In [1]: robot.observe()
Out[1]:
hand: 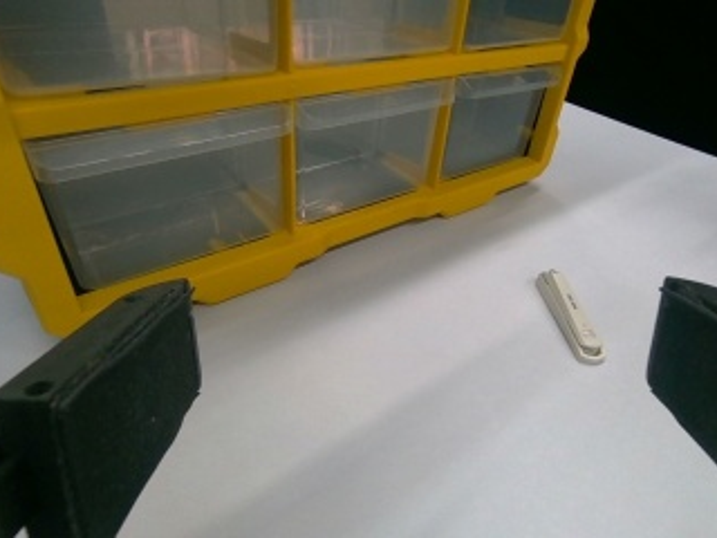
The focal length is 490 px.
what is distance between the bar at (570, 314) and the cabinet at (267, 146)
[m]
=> 0.196
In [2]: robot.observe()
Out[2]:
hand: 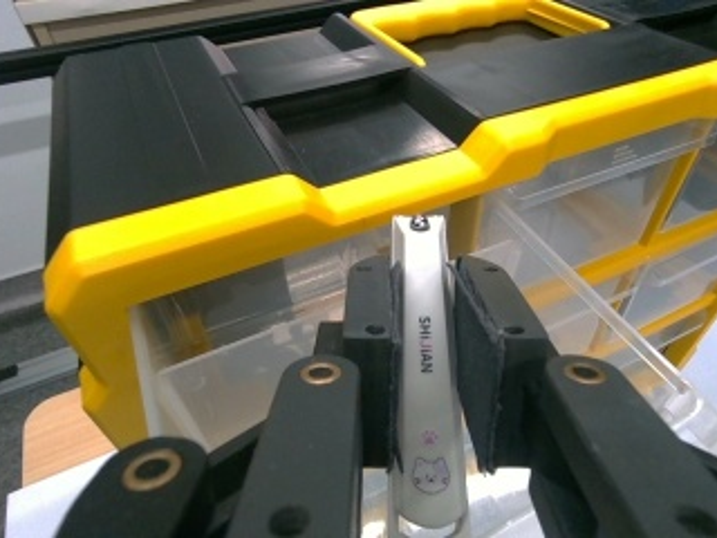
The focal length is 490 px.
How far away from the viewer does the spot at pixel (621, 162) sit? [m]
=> 0.185
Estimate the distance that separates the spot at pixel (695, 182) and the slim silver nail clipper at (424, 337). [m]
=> 0.248
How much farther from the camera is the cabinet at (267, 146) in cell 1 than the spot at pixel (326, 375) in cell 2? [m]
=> 0.190
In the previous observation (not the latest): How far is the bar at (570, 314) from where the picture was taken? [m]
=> 0.280
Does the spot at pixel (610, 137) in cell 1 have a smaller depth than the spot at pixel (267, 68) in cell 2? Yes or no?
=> No
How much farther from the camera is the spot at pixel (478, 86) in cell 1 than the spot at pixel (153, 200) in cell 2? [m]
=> 0.193
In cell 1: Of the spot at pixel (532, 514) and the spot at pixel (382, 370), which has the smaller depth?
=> spot at pixel (532, 514)
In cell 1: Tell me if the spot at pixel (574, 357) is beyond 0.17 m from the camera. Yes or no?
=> Yes
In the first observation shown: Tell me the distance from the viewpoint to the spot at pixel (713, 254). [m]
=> 0.365
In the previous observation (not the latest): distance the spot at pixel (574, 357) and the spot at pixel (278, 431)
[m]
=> 0.166
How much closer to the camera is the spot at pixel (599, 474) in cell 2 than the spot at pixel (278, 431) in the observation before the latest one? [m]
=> 0.167
